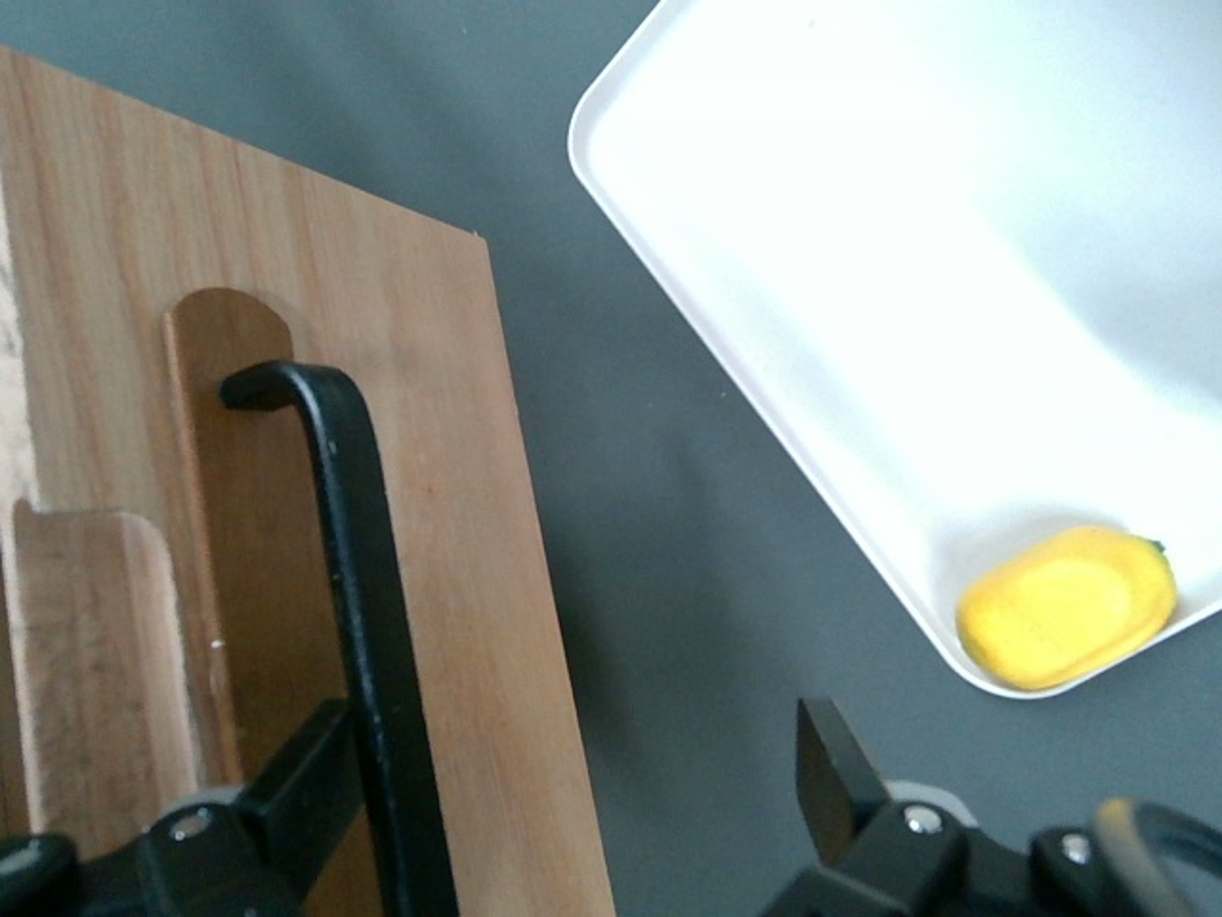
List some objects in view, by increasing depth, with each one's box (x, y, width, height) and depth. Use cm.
wooden box: [0, 52, 613, 863]; 15.1 cm
yellow mango: [957, 525, 221, 165]; 27.8 cm
white tray: [569, 0, 653, 697]; 32.3 cm

